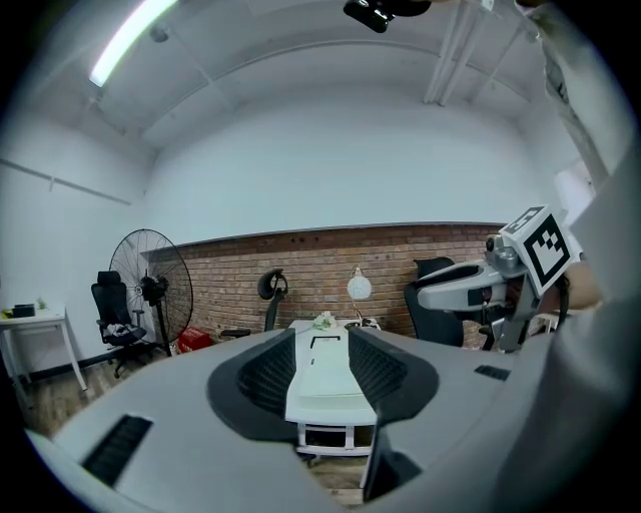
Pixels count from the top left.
So how far away from us is the spot at (324,371) in this picture? Tell me briefly.
Looks like 49.9 cm.
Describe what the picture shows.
A fisheye view from a gripper with dark ribbed fingers shows a room with a white table, office chairs, a large black fan and a partly brick wall.
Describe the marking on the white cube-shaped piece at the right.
A black-and-white square fiducial pattern
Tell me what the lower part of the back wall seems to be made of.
Reddish-brown brick
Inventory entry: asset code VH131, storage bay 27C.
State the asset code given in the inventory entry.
The asset code is VH131.
